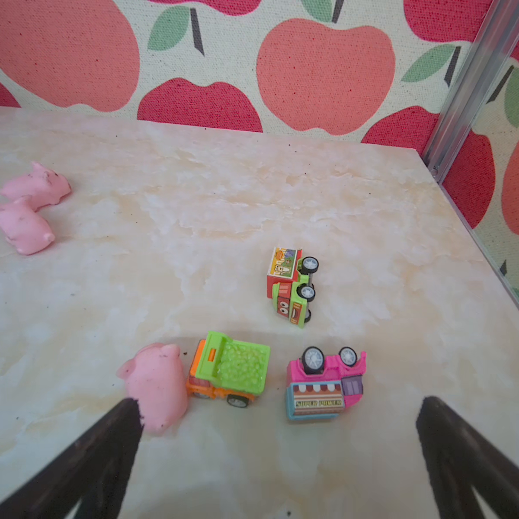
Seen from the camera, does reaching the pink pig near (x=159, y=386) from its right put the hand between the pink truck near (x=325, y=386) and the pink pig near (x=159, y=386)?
Yes.
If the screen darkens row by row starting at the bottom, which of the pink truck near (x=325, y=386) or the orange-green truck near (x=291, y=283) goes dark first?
The pink truck.
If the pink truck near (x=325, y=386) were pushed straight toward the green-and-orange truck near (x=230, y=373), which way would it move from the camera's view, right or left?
Left.
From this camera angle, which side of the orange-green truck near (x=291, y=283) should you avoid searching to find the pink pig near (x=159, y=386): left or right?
Right.
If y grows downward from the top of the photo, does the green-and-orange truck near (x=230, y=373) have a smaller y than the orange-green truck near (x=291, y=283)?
No.
